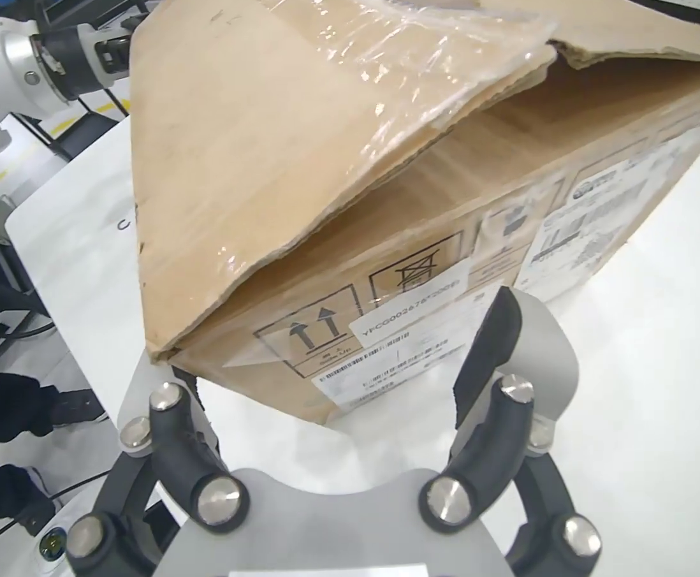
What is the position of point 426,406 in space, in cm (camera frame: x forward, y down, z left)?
(22.0, 8.6, -5.2)

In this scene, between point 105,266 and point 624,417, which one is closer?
point 624,417

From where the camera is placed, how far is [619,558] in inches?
6.40

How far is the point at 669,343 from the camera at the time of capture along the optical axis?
0.21 meters

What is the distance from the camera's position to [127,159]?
45.6 centimetres

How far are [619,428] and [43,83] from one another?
0.52m

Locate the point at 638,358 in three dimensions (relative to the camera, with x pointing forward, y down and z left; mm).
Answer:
(208, 51, -201)

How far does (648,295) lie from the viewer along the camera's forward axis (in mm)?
226

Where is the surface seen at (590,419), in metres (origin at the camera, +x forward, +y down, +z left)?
(0.198, 0.087, -0.156)

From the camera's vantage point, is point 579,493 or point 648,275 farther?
point 648,275

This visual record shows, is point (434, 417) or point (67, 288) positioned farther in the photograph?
point (67, 288)

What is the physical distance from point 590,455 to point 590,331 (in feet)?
0.28

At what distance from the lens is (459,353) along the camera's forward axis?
23.4cm

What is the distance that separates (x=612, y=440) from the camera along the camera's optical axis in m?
0.19

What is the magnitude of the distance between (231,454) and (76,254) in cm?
32.9

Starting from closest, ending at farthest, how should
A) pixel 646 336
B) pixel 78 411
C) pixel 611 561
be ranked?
pixel 611 561 → pixel 646 336 → pixel 78 411

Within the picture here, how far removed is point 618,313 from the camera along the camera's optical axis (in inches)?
8.84

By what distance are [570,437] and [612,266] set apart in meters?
0.14

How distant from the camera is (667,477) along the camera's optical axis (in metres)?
0.17

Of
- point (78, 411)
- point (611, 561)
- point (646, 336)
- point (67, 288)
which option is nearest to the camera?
point (611, 561)

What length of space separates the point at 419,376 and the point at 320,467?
3.61 inches

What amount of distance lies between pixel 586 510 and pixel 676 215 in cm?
25.3

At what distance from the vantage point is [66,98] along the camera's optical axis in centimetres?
26.0
